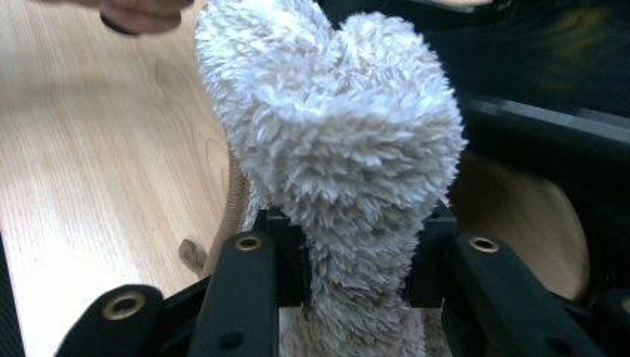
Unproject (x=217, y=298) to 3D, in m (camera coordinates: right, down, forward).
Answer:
(-0.017, 0.021, 0.056)

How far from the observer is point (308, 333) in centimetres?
8.6

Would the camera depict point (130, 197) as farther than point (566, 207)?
No

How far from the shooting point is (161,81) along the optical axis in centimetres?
26.4

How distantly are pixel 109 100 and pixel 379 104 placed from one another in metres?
0.247

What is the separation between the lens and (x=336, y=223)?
0.073 m

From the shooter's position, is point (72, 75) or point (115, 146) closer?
point (115, 146)

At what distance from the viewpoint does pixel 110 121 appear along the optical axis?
0.233 metres

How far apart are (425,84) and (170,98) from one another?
0.234 metres

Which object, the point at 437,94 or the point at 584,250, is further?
the point at 584,250

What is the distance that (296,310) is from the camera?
0.085 m

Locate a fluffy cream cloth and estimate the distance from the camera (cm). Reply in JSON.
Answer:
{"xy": [335, 142], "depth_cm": 6.7}

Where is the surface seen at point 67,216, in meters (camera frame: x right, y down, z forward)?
(-0.147, 0.023, 0.191)

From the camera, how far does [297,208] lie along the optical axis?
74 mm

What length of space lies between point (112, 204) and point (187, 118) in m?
0.084

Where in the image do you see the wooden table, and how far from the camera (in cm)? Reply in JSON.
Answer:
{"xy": [88, 164], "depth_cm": 21.2}

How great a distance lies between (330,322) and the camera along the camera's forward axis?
0.271 ft

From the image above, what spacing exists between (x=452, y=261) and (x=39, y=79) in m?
0.304

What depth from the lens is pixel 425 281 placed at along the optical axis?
8.0 cm
